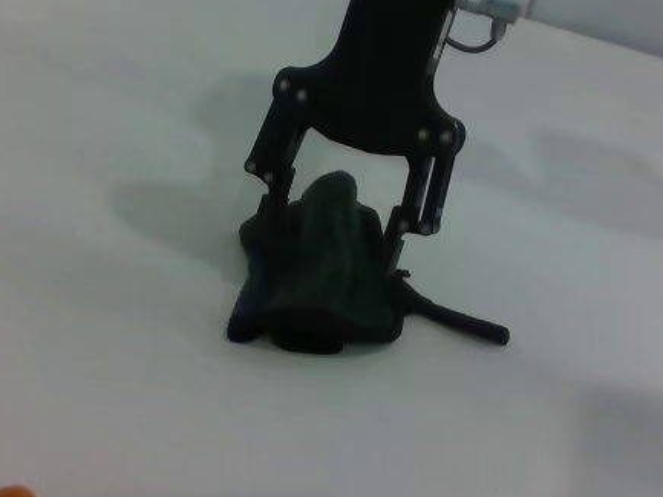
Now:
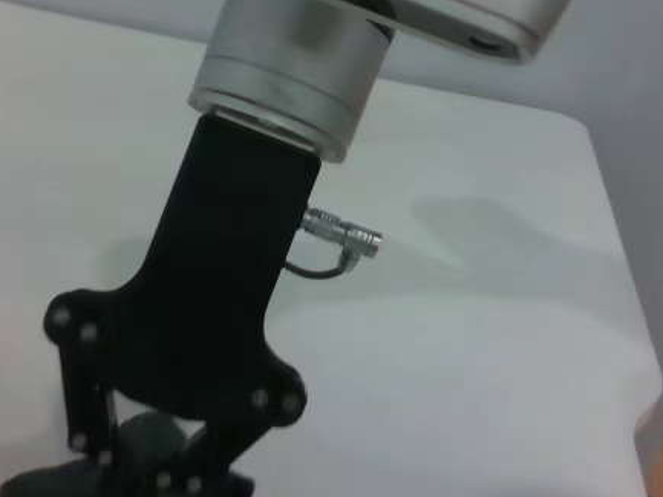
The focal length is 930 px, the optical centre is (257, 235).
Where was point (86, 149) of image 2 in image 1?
[255, 55]
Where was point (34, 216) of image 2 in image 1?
[204, 105]
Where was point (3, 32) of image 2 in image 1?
out of view
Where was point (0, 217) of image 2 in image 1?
[175, 103]
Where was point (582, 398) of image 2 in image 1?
out of view
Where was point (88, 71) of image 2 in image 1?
out of view
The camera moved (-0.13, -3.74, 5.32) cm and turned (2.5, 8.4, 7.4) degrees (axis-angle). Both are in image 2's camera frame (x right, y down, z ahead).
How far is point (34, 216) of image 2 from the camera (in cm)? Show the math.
Same point in image 1: (204, 105)
Lens distortion: small
Corrected for the turn = (204, 105) rotated by (-2.5, -8.4, -7.4) degrees = (52, 161)
Disparity in y = 161 − 216 = -55 px
Pixels from centre = 161 − 235 = -74 px
Depth = (focal length × move down − pixels from centre × move ahead) ÷ disparity = (930 × (-3.74) − (-74) × 5.32) ÷ (-55) = (-3478.2 − (-393.68)) ÷ (-55) = -3084.52 ÷ (-55) = 56.1 cm
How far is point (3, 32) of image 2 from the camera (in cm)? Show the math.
Same point in image 1: out of view, so can't triangulate
Depth ≈ 82.4 cm
